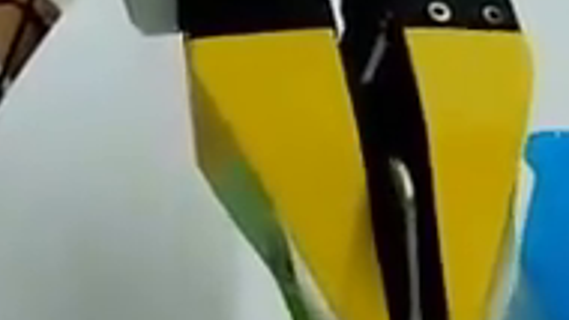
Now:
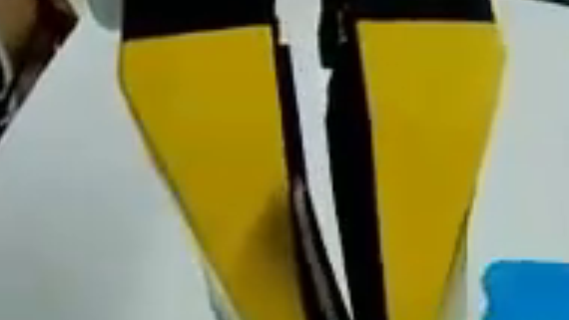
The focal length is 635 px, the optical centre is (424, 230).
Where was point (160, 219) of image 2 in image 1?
[168, 162]
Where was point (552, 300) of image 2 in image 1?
out of view
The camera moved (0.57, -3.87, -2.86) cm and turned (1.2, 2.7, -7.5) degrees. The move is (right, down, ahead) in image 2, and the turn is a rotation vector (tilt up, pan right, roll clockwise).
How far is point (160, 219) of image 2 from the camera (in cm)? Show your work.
Match in image 1: (168, 162)
Lens distortion: too large to triangulate
Estimated depth ≈ 31.6 cm
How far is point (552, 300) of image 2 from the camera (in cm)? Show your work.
Match in image 1: out of view, so can't triangulate
Estimated depth ≈ 28.0 cm
